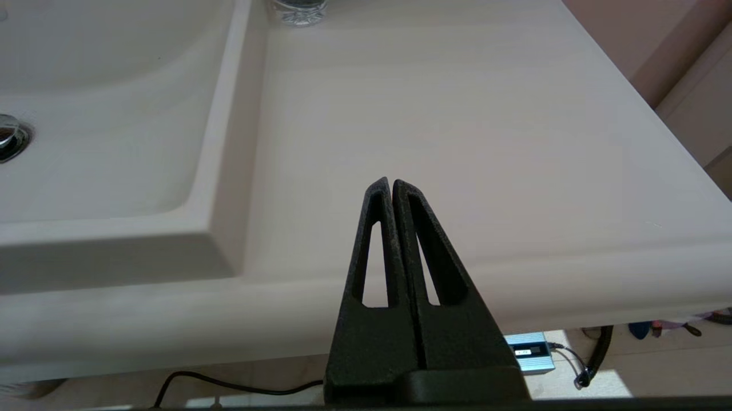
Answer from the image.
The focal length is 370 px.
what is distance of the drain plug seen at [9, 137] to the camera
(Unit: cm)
37.7 cm
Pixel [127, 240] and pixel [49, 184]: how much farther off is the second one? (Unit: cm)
14.4 cm
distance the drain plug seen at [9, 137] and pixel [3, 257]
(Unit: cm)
26.7 cm
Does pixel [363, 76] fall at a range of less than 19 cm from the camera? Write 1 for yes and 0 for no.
0
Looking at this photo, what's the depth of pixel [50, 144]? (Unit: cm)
38.4 cm
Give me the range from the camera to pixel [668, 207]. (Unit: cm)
27.8 cm
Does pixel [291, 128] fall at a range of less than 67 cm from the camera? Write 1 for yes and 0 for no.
1
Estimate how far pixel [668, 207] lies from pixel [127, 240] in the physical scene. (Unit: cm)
37.0 cm
